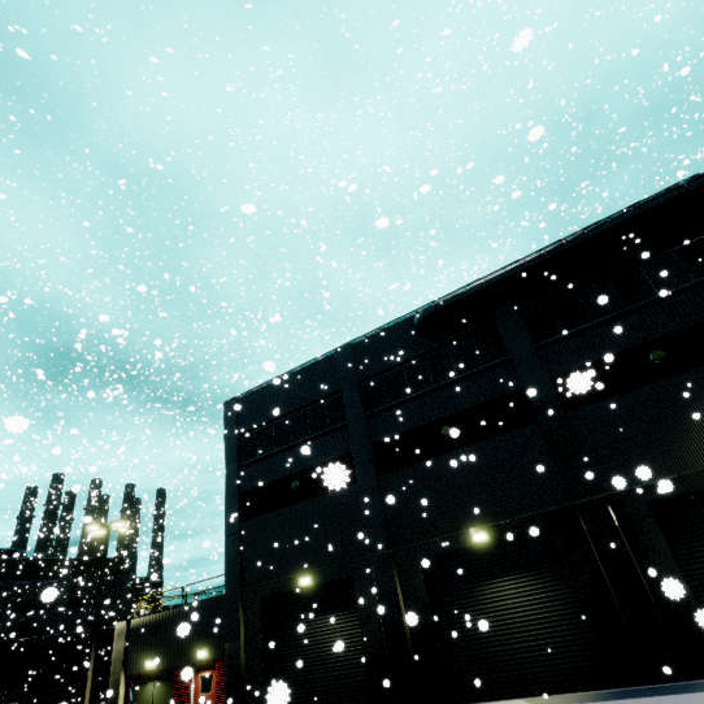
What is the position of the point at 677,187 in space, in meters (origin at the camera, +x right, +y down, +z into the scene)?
(11.86, -5.93, 14.87)

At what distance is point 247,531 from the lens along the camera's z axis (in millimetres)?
20655

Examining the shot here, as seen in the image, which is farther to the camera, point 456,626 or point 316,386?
point 316,386

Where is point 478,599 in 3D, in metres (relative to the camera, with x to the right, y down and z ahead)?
(4.52, 8.85, 14.64)

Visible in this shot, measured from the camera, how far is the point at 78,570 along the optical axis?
52645 millimetres

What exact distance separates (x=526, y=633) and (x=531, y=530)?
28.3 feet

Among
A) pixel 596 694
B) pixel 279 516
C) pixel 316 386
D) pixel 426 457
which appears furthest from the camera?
pixel 316 386

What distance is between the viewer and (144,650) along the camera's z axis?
21.2 m

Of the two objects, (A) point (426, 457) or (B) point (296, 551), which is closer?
(A) point (426, 457)

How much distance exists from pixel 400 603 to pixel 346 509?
428 cm

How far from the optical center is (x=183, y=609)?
2086 cm

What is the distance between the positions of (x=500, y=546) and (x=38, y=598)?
57.0 meters

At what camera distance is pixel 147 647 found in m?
21.1

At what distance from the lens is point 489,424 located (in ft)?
54.1

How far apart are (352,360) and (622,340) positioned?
1163 cm

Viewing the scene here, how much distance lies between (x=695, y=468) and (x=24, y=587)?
6335 centimetres

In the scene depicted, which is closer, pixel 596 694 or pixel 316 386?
pixel 596 694

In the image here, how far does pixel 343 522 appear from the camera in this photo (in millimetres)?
18127

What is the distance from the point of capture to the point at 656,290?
49.9 feet

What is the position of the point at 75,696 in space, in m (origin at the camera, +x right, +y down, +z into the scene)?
(-28.39, 35.70, 43.39)

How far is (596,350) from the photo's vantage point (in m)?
15.4

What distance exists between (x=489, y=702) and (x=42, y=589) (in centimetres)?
5615

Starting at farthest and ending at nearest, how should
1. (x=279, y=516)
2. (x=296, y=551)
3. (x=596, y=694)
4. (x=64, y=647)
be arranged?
(x=64, y=647) > (x=279, y=516) > (x=296, y=551) > (x=596, y=694)
